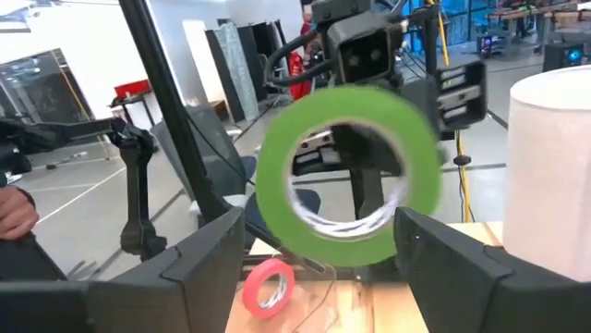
1. What left-right and up-down translation of the end effector aligns it with the roll at <547, 228>, leaving depth alone (cm)? A rough figure will do.
30 right / 14 down
2. With 30 cm more along my pointing direction, would I still be short of the roll at <547, 228>?
No
